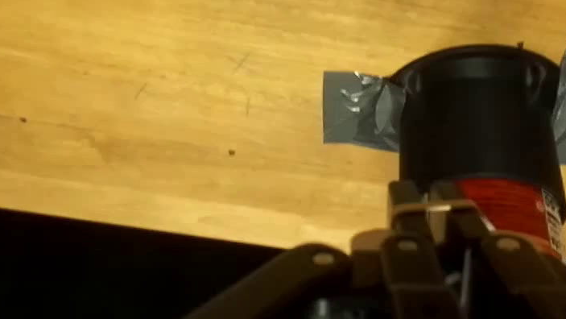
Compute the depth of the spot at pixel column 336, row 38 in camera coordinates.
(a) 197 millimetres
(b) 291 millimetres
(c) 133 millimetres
(b)
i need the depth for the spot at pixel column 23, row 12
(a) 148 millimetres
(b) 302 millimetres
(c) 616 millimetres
(b)
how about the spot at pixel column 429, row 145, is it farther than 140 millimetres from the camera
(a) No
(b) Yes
(b)
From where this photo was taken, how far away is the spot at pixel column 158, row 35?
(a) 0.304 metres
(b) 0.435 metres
(a)
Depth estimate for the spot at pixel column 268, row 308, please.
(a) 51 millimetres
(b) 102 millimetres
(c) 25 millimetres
(b)
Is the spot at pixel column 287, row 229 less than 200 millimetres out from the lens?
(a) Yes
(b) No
(b)
